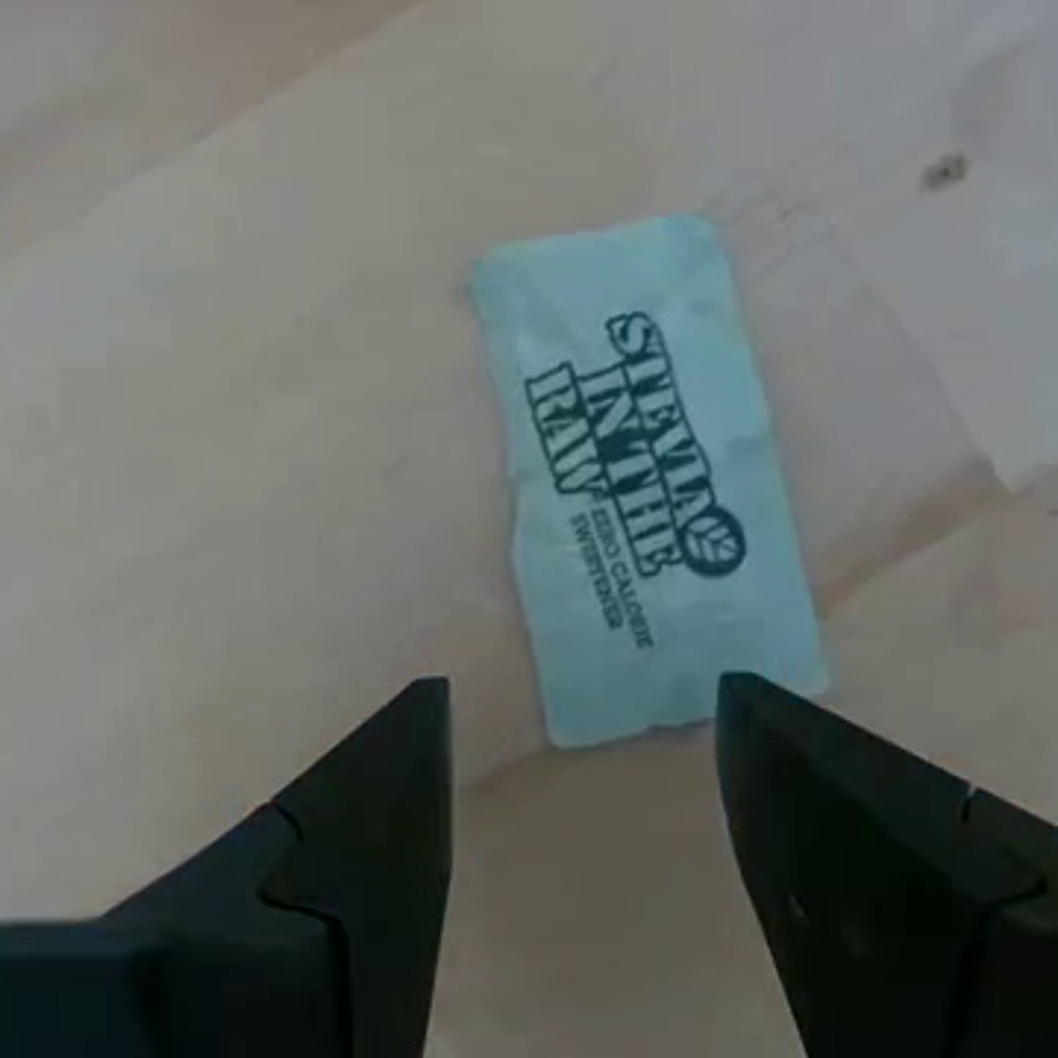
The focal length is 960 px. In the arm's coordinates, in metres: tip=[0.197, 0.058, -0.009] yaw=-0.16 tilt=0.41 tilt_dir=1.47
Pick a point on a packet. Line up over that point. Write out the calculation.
Packet: pixel (650, 480)
Going straight down, the gripper lands at: (575, 700)
Offset right in the picture ≈ 0.010 m
Offset up in the picture ≈ 0.026 m
Picture right, in the arm's axes = (cos(yaw), sin(yaw)) = (cos(-0.16), sin(-0.16)) = (0.987, -0.159)
Picture up, in the arm's axes = (-sin(yaw), cos(yaw)) = (0.159, 0.987)
Move = offset right × picture right + offset up × picture up = 0.010 × (0.987, -0.159) + 0.026 × (0.159, 0.987) = (0.014, 0.024) m
Target = tip + move = (0.197, 0.058) + (0.014, 0.024) = (0.211, 0.082) m
Distance to move = √(0.014² + 0.024²) = 0.028 m
Already lined up (within 0.02 m)? 0.028 ≥ 0.02, so no
